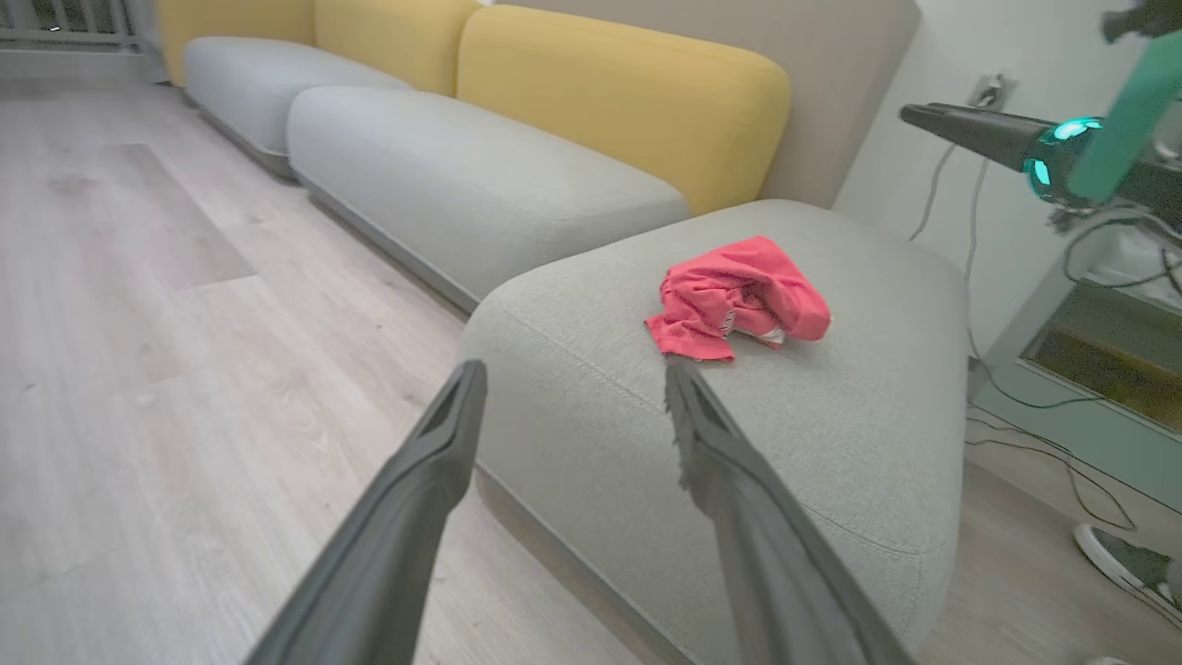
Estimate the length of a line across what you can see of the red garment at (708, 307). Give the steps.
Physical span ~ 17.6 cm
Endpoints: (646, 323), (808, 282)
Span in pixels = sqrt((808 - 646)**2 + (323 - 282)**2) = 167 px
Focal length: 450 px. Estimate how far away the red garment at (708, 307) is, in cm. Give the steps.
Depth = focal length * physical span / span in pixels = 450 * 17.6 / 167 = 47.4 cm
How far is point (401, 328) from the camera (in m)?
0.993
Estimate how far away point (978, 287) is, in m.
1.226
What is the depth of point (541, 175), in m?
0.956
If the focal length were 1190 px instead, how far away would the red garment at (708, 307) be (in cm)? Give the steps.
Depth = focal length * physical span / span in pixels = 1190 * 17.6 / 167 = 125.4 cm
